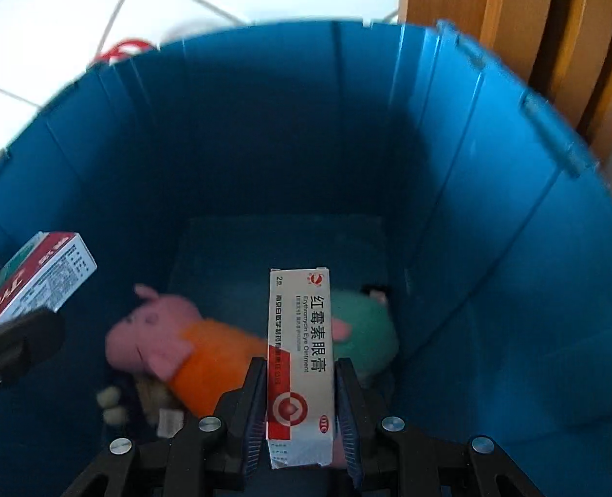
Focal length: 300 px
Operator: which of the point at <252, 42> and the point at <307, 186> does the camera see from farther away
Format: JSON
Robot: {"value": "point at <307, 186>"}
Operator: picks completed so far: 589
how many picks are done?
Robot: 589 picks have been completed so far.
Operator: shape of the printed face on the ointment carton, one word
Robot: Rectangular
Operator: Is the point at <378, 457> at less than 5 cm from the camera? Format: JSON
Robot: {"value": false}
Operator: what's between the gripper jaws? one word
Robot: Box
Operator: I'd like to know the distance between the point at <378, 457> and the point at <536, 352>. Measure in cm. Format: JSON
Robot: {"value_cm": 9.7}
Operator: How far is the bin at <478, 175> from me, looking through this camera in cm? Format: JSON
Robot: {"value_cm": 17.1}
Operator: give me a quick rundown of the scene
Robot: The camera looks down into a deep blue bin with soft toys at the bottom, including a pink and orange plush. Black gripper jaws are in front with a small white and red eye ointment carton between them. Another red and white box is at the left edge, and there's white tile floor and brown wood outside the bin.
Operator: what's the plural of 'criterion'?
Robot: criteria
